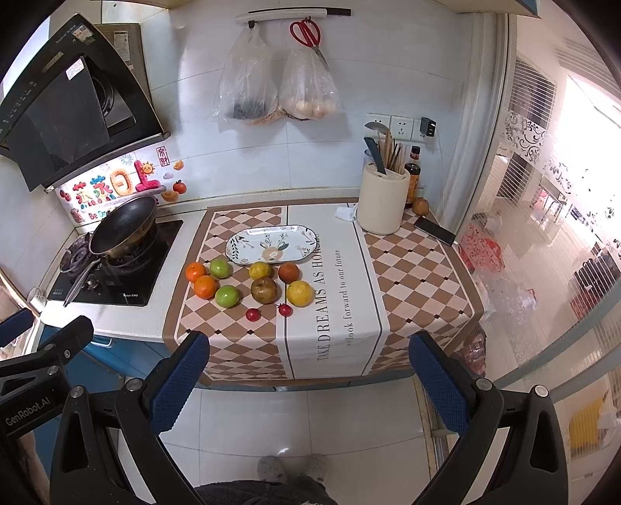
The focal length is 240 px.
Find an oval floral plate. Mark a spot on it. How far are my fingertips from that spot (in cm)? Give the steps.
Where the fingertips would meet: pixel (310, 330), depth: about 12.9 cm
Oval floral plate: pixel (272, 244), depth: about 73.7 cm
Ahead = object depth - fingertip depth = 73.7 - 12.9 = 60.8 cm
Right of the fingertips: about -11.3 cm
Down from the fingertips: about -9.7 cm
Distance = sqrt(ahead^2 + right^2 + down^2) = sqrt(60.8^2 + (-11.3)^2 + (-9.7)^2) = 62.6 cm
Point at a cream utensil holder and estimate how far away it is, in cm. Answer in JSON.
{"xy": [382, 193], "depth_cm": 65.8}
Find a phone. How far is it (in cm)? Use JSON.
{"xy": [425, 225], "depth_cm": 78.9}
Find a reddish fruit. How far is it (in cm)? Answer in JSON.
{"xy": [253, 314], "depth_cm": 55.7}
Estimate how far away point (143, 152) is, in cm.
68.2
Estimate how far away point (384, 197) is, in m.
0.667
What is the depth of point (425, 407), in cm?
103.0
